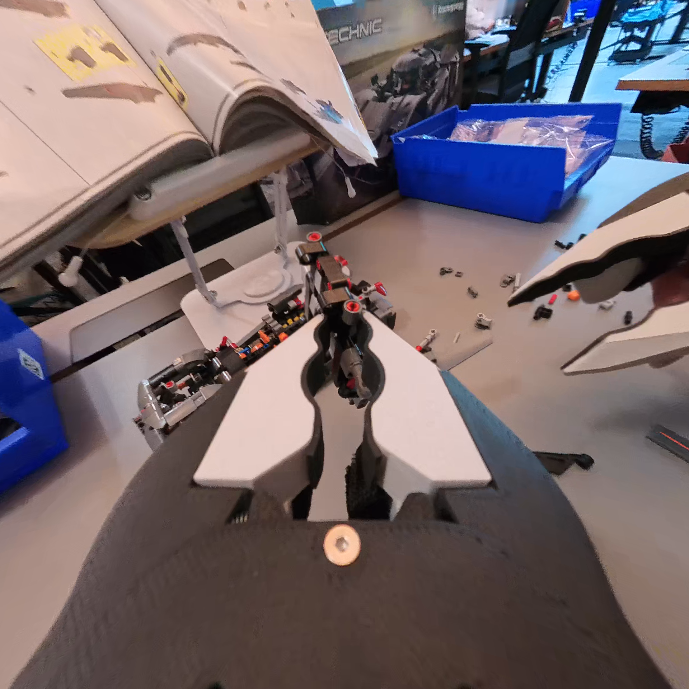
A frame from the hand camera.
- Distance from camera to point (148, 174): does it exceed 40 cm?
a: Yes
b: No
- b
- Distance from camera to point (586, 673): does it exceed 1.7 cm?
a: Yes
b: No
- a
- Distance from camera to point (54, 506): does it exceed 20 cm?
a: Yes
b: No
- a
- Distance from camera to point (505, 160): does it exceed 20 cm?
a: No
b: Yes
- b
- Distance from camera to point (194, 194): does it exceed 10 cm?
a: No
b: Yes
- b
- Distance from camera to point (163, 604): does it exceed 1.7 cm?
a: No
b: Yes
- b
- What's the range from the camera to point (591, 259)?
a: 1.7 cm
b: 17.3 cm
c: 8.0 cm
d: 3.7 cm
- b
